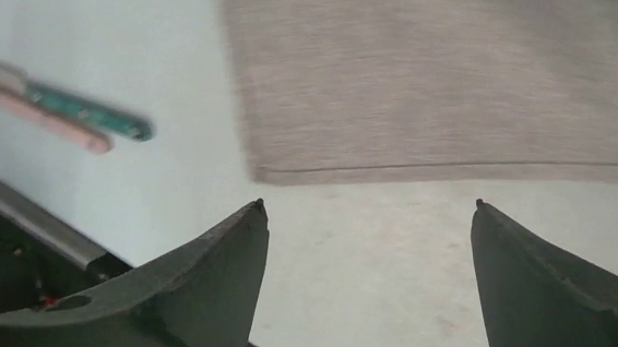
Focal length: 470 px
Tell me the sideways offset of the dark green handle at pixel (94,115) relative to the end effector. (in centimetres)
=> 20.3 cm to the left
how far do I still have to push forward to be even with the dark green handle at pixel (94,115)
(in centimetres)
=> 16.1 cm
